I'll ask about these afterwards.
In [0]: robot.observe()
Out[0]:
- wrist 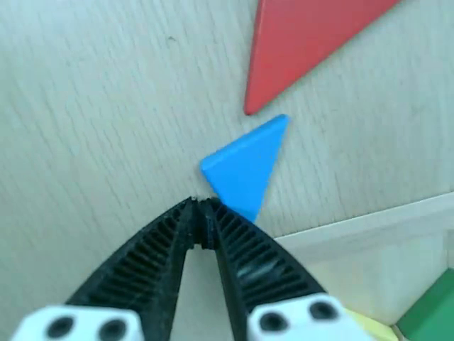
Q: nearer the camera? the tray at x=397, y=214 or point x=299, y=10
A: Point x=299, y=10.
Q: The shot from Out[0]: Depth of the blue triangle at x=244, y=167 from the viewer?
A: Approximately 11.4 cm.
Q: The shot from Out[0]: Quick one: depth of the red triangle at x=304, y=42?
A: Approximately 10.2 cm.
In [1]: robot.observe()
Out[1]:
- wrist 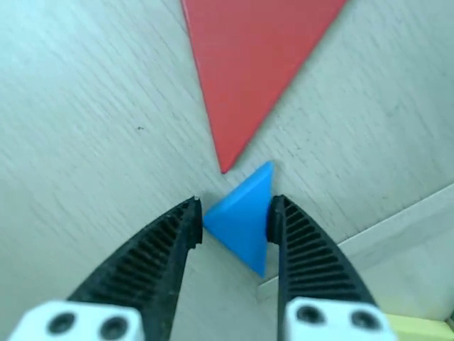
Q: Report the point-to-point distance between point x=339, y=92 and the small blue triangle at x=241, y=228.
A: Approximately 5.9 cm.
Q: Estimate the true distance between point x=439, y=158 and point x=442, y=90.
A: Approximately 2.4 cm.
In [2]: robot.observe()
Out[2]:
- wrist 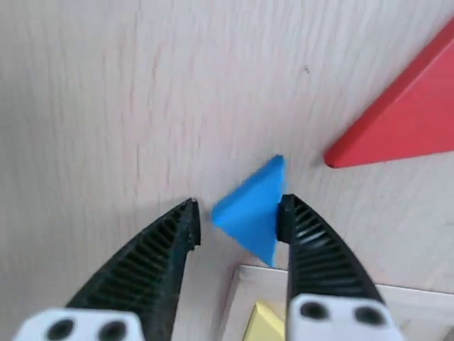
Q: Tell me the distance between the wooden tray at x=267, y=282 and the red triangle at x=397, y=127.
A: Approximately 7.8 cm.
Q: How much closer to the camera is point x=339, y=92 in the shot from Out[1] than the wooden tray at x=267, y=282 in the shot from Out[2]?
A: 2.7 cm.
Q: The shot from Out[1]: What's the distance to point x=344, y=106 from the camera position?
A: Approximately 11.0 cm.
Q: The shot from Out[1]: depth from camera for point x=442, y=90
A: Approximately 10.8 cm.
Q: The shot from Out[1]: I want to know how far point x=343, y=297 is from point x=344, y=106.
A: Approximately 6.2 cm.
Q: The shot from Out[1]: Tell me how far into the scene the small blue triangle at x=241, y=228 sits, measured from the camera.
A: Approximately 11.9 cm.
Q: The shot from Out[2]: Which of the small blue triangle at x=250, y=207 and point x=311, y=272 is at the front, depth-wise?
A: Point x=311, y=272.
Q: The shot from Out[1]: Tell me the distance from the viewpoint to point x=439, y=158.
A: Approximately 11.6 cm.
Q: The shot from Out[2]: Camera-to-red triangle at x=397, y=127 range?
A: Approximately 10.4 cm.
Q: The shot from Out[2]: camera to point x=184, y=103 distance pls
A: Approximately 10.5 cm.
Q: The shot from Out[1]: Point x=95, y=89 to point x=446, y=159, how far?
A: Approximately 12.6 cm.
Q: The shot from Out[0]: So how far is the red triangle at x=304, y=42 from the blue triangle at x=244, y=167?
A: Approximately 4.5 cm.
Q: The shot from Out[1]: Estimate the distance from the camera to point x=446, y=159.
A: Approximately 11.6 cm.
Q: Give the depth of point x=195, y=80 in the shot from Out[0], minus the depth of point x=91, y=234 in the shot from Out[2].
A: -2.1 cm.
